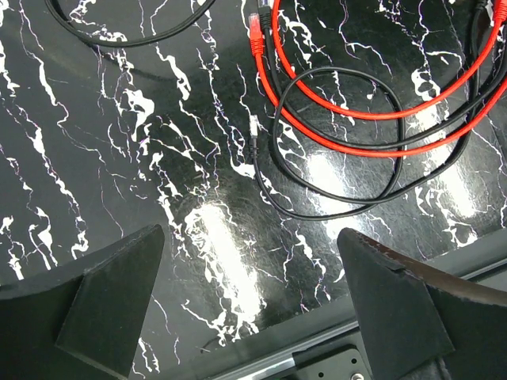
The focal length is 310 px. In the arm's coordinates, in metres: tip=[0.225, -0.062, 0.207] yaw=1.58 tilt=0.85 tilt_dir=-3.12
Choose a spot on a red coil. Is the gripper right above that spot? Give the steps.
Red coil: pixel (340, 148)
Going straight down, the gripper lands at: (255, 207)
Error right in the image ≈ 0.092 m
Error up in the image ≈ 0.066 m
Image right, in the arm's axes = (cos(yaw), sin(yaw)) = (cos(1.58), sin(1.58)) = (-0.009, 1.000)
Image up, in the arm's axes = (-sin(yaw), cos(yaw)) = (-1.000, -0.009)
Move = error right · image right + error up · image up = 0.092 · (-0.009, 1.000) + 0.066 · (-1.000, -0.009) = (-0.067, 0.091) m
Goal = tip + move = (0.225, -0.062) + (-0.067, 0.091) = (0.158, 0.029) m
Length of the move = √((-0.067)² + 0.091²) = 0.113 m
Lined up (within 0.02 m)? 0.113 ≥ 0.02, so no
